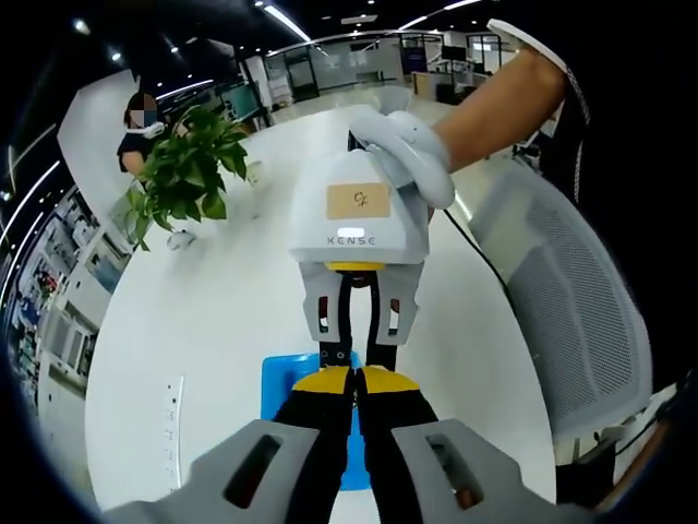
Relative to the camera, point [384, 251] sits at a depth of 9.0 centimetres.
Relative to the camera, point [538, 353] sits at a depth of 26.4 centimetres.
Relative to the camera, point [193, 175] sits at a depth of 34.9 centimetres.
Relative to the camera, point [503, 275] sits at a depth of 40.8 centimetres.
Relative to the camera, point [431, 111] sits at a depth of 318.0 centimetres.
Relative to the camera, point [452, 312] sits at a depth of 31.3 centimetres.
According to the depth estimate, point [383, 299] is 15.8 centimetres from the camera.
